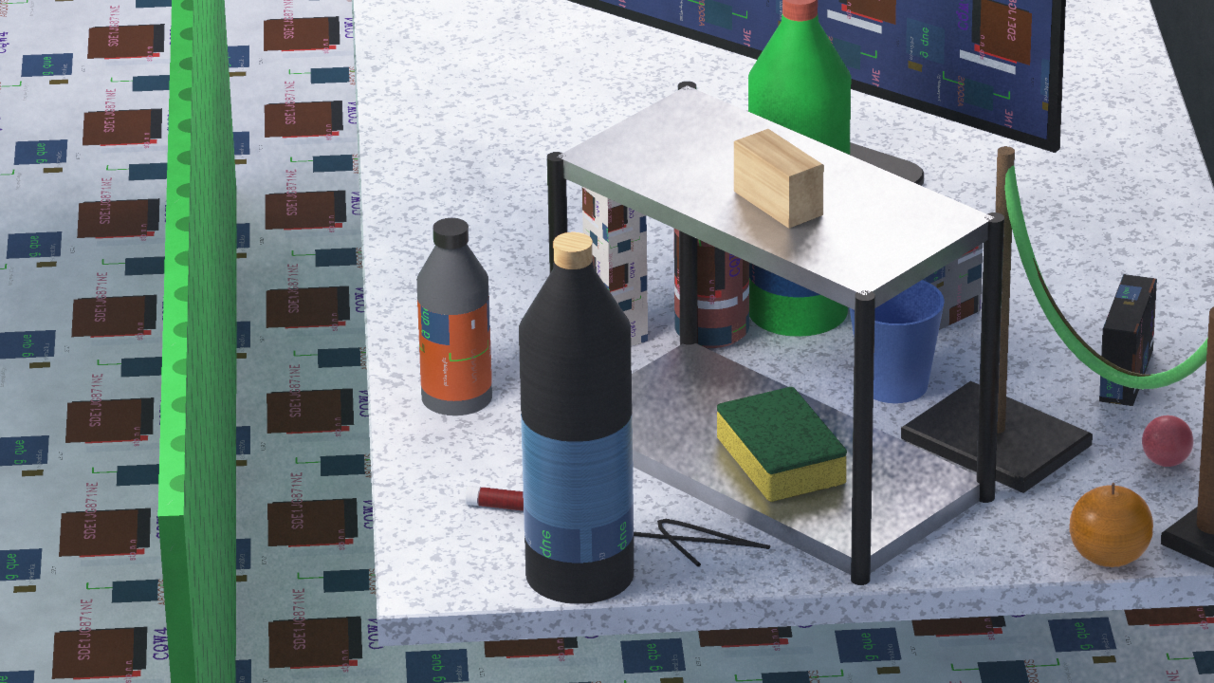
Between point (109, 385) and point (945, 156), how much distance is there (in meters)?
1.21

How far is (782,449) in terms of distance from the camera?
12.954ft

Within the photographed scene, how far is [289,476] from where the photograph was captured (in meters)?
5.12

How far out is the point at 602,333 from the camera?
12.258 ft

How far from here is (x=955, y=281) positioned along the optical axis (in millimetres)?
4185

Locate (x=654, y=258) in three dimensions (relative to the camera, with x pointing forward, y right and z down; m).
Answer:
(4.309, 0.043, -0.074)

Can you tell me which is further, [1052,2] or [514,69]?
[514,69]

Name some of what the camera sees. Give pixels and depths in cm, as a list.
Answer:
- cup (905, 342): 405.7 cm
- ball (1168, 440): 398.3 cm

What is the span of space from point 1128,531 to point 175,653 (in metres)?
0.77

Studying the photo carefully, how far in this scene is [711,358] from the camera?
413.3 cm

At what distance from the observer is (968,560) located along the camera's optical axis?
389.8 cm

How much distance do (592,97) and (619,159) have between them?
0.65 m

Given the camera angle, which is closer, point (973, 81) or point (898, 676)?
point (973, 81)

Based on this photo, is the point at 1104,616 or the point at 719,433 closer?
the point at 719,433

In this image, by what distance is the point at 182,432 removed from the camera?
386.9 centimetres

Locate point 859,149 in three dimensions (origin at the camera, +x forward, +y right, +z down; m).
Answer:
(4.451, 0.234, -0.178)

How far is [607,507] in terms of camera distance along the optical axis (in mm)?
3813

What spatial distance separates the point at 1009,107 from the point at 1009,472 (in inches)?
15.55
